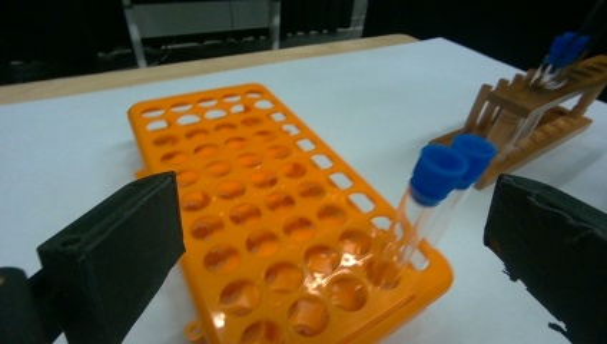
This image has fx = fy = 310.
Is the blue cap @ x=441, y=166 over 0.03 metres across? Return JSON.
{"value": false}
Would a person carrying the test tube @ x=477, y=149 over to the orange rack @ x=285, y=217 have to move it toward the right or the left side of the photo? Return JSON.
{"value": "left"}
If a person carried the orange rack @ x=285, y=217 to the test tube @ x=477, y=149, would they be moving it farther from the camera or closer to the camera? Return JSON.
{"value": "closer"}
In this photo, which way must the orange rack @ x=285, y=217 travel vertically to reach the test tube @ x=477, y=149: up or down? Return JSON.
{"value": "up"}
